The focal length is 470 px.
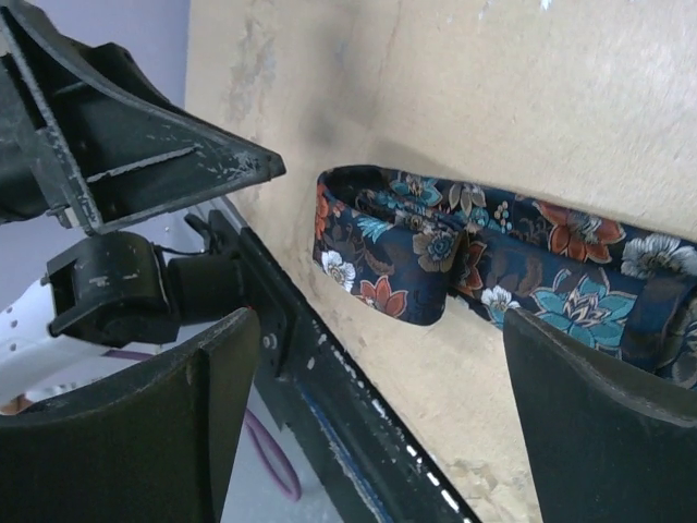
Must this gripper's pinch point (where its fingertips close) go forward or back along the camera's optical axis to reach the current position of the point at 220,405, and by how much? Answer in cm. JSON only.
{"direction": "back", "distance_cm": 3.2}

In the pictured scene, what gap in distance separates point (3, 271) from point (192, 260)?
36.3cm

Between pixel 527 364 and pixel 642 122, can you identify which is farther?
pixel 642 122

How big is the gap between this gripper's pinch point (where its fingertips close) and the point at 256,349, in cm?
4.0

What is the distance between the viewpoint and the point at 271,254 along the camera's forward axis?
1.401 feet

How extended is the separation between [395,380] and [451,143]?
0.145 metres

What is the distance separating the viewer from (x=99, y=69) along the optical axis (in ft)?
0.911

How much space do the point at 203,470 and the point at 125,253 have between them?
0.312m

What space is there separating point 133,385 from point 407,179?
0.175 metres

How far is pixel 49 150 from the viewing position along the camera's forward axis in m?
0.212

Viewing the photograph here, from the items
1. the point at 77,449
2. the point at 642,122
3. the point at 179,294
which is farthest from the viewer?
the point at 179,294

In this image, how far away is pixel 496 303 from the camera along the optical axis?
0.195 metres

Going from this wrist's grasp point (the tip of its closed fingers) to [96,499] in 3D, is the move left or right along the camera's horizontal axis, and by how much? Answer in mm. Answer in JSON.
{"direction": "left", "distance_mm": 46}

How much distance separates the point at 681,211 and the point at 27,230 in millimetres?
700

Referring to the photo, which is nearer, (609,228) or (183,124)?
(609,228)

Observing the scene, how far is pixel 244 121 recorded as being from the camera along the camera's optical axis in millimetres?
446

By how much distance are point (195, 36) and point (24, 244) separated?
0.344 m

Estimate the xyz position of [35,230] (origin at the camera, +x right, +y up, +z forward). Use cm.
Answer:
(-39.6, 3.9, 62.8)

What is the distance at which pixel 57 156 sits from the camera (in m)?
0.213

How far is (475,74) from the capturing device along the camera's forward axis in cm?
21.2

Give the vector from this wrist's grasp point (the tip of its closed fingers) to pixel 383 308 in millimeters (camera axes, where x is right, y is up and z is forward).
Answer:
(6, -4, 62)

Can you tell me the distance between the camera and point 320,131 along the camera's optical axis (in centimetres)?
33.2

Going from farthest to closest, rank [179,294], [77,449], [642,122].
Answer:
[179,294]
[642,122]
[77,449]

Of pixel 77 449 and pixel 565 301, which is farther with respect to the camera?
pixel 565 301

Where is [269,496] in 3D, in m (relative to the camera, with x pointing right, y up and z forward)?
(-0.073, -0.220, 0.444)

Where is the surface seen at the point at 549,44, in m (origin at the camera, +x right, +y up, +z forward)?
(0.078, 0.085, 0.179)

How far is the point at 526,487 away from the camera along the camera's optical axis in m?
0.209
